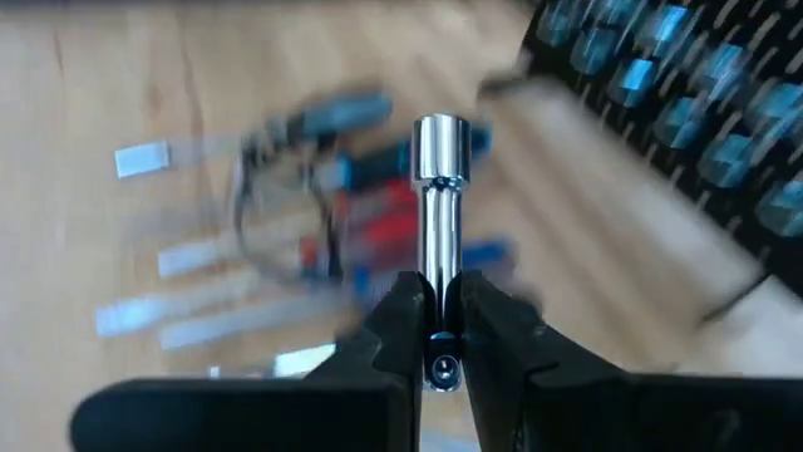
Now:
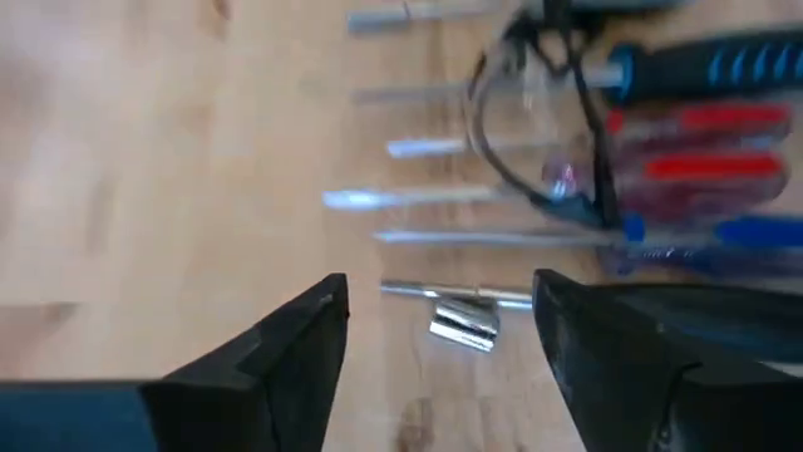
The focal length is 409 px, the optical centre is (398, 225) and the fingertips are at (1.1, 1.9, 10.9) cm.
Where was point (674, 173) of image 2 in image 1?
[384, 235]
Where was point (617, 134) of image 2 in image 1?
[346, 217]
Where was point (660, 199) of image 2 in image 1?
[380, 253]
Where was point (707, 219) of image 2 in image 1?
[410, 258]
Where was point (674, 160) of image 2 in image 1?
[383, 226]
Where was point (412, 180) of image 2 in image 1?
[185, 290]
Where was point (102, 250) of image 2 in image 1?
out of view
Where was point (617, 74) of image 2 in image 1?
[341, 175]
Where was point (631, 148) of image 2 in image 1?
[357, 225]
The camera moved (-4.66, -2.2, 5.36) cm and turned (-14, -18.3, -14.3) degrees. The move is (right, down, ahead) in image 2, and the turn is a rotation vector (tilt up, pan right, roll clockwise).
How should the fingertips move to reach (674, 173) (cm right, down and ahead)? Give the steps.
Same point in image 1: (384, 235)
Lens distortion: small
Without the rotation = (384, 235) rotated by (14, 18.3, 14.3) degrees = (529, 145)
Disparity in x = 529 - 674 = -145 px
Pixels from centre = 529 - 398 = 131 px
Depth = (focal length * move right - pixels from centre * move ahead) / disparity = (409 * (-4.66) - 131 * 5.36) / (-145) = (-1905.94 - 702.16) / (-145) = -2608.1 / (-145) = 18.0 cm
Right of the camera ≈ 12.3 cm
Down from the camera ≈ -2.3 cm
From the fingertips = (right, down, depth) - fingertips = (12.3, -2.3, 18.0) - (1.1, 1.9, 10.9) = (11.2, -4.2, 7.1) cm
Between the fingers? no
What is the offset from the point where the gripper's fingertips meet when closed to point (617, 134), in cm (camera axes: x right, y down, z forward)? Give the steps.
Same point in image 1: (346, 217)
Lens distortion: small
Without the rotation = (346, 217) rotated by (14, 18.3, 14.3) degrees = (495, 117)
Disparity in x = 495 - 617 = -122 px
Pixels from centre = 495 - 398 = 97 px
Depth = (focal length * move right - pixels from centre * move ahead) / disparity = (409 * (-4.66) - 97 * 5.36) / (-122) = (-1905.94 - 519.92) / (-122) = -2425.86 / (-122) = 19.9 cm
Right of the camera ≈ 10.8 cm
Down from the camera ≈ -4.5 cm
From the fingertips = (right, down, depth) - fingertips = (10.8, -4.5, 19.9) - (1.1, 1.9, 10.9) = (9.7, -6.4, 9.0) cm
Between the fingers? no
